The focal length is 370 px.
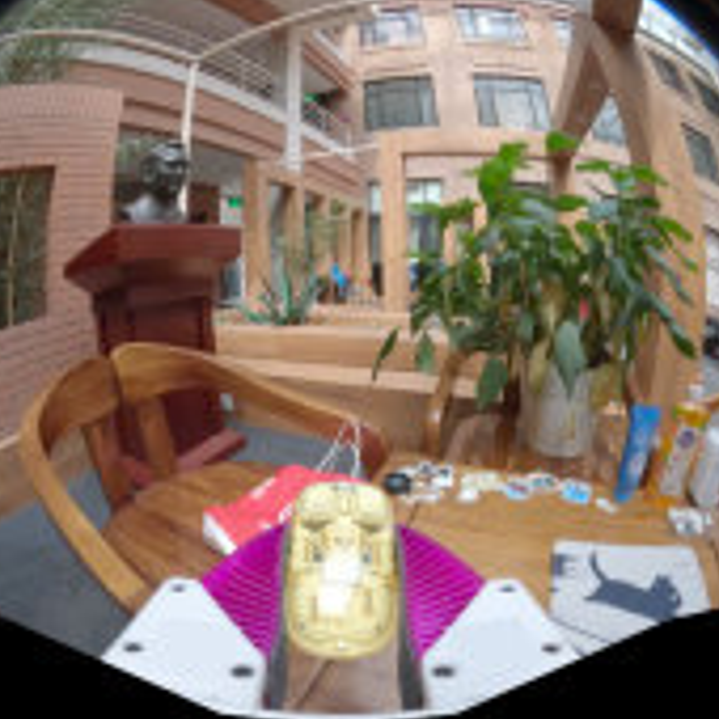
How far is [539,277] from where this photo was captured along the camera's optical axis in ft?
2.727

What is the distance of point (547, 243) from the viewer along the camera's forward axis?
31.66 inches

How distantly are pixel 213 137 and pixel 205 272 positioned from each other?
4710 millimetres

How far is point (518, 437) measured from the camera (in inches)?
42.77

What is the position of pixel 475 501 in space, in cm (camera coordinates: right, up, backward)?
(17.6, -20.6, -50.3)

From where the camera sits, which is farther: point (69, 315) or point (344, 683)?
point (69, 315)

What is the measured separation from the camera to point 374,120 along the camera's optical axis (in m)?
7.476

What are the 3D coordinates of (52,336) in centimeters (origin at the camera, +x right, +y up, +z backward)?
(-149.0, 15.7, -134.0)

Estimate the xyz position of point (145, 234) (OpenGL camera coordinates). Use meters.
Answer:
(-0.735, 0.456, -1.088)

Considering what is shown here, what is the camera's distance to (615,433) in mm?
1101

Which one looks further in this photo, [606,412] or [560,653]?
[606,412]

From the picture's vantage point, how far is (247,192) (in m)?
5.287

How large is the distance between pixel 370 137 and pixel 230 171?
3.413m

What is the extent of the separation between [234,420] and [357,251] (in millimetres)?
6244

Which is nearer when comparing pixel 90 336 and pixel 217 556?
pixel 217 556

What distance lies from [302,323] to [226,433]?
1487 millimetres

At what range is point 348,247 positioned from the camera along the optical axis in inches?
286.20

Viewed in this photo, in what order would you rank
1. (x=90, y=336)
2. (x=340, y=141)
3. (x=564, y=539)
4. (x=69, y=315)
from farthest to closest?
1. (x=340, y=141)
2. (x=90, y=336)
3. (x=69, y=315)
4. (x=564, y=539)

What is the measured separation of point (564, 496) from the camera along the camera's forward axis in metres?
0.491

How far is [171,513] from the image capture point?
2.336ft

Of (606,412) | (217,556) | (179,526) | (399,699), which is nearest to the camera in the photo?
(399,699)

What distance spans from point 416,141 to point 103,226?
155.57 inches

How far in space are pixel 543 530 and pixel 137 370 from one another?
3.008 ft
